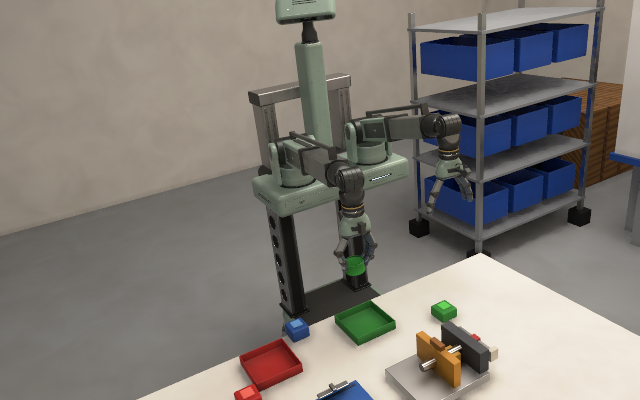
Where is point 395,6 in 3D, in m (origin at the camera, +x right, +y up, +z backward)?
(0.805, 2.063, -5.476)

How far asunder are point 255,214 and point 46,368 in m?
1.904

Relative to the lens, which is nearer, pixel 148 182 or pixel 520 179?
pixel 520 179

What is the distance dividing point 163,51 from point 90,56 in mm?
596

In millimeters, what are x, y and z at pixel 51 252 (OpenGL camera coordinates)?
(-2057, -402, -3934)

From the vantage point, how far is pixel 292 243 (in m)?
2.280

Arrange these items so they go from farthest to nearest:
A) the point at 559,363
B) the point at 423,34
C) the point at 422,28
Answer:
the point at 423,34 → the point at 422,28 → the point at 559,363

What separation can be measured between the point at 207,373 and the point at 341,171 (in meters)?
0.654

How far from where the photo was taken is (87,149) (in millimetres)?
4448

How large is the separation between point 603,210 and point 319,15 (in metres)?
2.737

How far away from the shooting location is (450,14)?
5.849 m

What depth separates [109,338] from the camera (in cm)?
284.5

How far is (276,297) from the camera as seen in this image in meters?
3.034

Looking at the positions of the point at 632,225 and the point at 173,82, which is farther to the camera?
the point at 173,82

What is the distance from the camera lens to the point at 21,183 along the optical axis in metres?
4.284

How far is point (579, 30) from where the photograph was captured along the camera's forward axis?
2953mm

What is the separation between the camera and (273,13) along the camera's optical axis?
4867 mm

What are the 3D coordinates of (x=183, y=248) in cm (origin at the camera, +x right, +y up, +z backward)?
(-99.7, -35.4, -375.1)

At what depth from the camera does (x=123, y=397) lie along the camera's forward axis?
241.0 cm

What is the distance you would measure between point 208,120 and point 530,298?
389.4 cm

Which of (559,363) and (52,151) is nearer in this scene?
(559,363)

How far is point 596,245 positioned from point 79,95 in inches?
159.48

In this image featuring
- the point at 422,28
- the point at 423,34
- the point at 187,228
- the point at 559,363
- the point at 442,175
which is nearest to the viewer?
the point at 559,363
